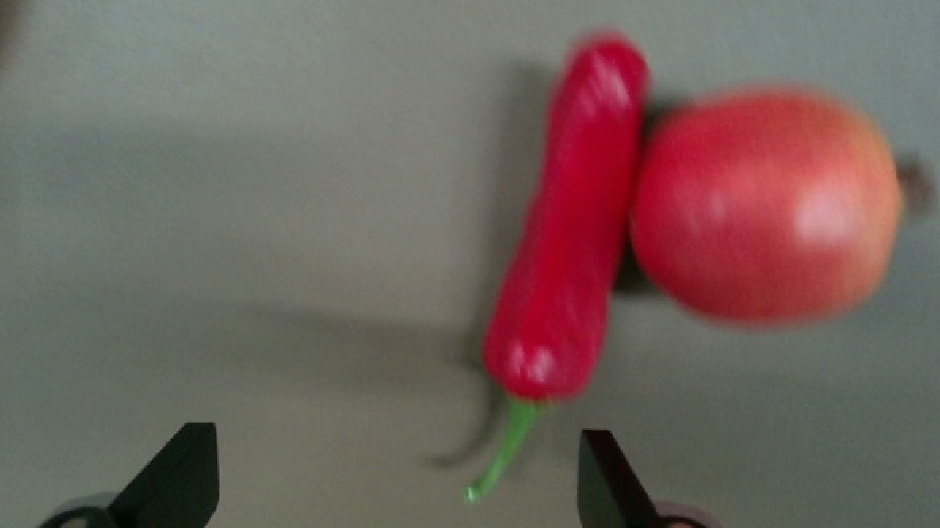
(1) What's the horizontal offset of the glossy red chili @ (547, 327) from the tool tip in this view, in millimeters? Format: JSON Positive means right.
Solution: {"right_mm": 48}
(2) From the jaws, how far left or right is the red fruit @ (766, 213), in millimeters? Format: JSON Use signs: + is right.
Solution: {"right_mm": 102}
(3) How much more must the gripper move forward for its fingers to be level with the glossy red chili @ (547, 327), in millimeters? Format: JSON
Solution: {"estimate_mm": 52}
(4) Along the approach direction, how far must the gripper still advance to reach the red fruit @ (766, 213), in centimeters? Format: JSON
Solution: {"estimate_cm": 1.2}
